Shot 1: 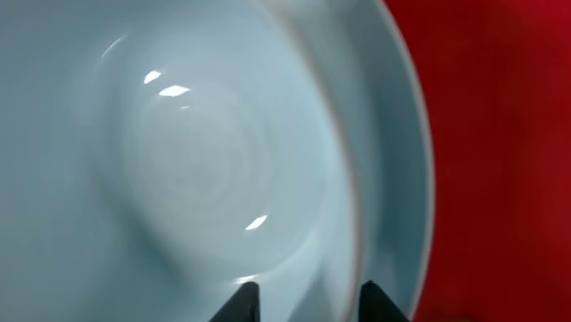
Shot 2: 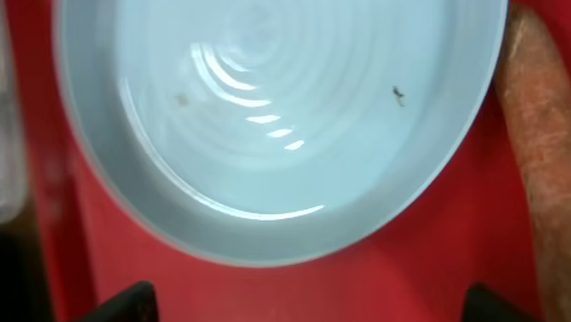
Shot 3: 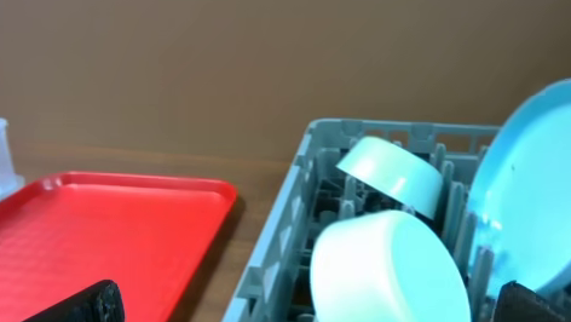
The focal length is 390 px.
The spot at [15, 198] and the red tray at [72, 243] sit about 14.6 centimeters from each other.
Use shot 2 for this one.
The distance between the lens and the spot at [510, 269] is 12.9 centimeters.
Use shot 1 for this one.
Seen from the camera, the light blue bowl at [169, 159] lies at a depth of 13.9 centimeters.
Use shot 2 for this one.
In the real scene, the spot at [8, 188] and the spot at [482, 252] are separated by 25.3 centimeters, point to point.
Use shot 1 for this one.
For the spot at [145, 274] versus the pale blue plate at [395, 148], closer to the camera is the pale blue plate at [395, 148].
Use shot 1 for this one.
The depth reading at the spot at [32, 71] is 13.1 centimeters.
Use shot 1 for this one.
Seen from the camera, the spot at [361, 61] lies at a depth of 11.1 centimeters.
